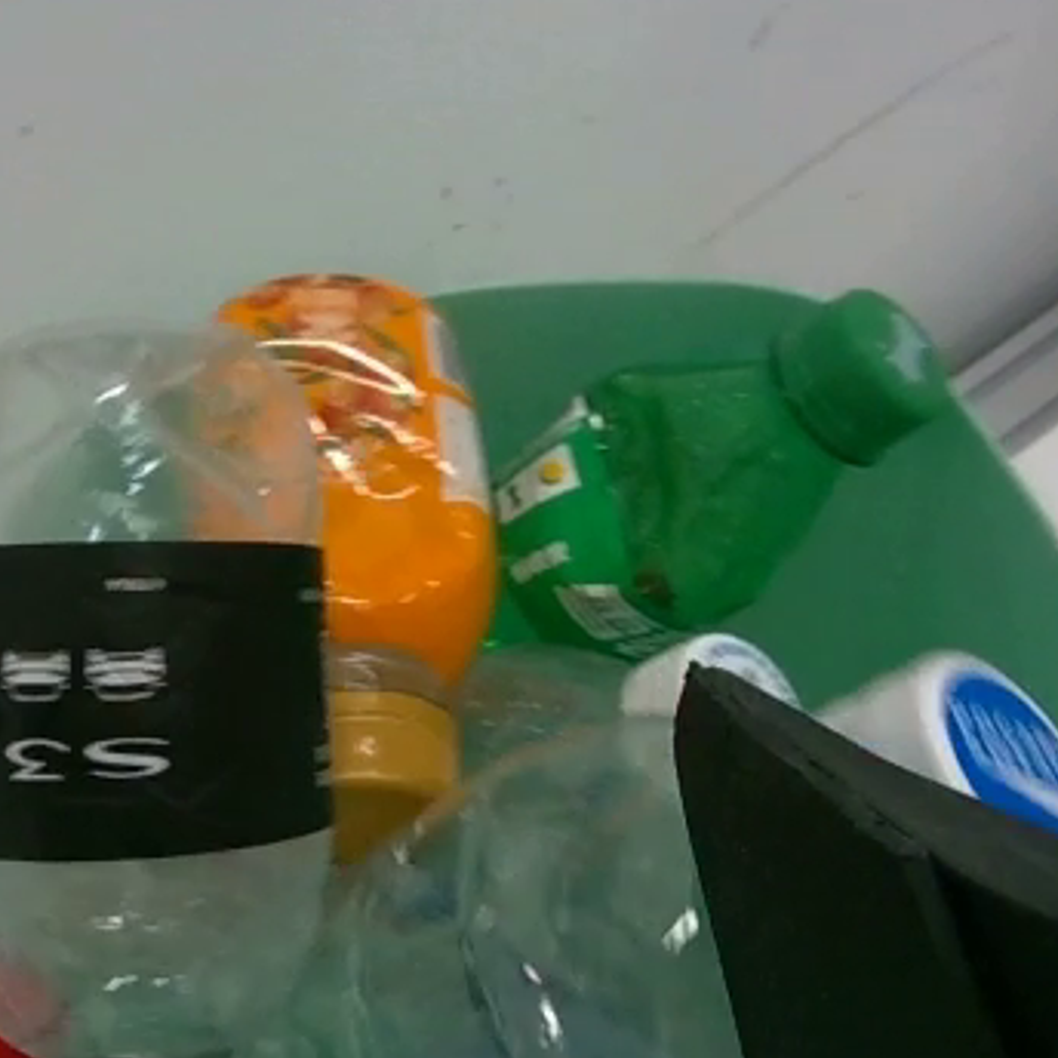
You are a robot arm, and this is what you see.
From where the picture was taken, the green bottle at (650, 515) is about 25.3 cm away.
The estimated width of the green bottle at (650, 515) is 5.3 cm.
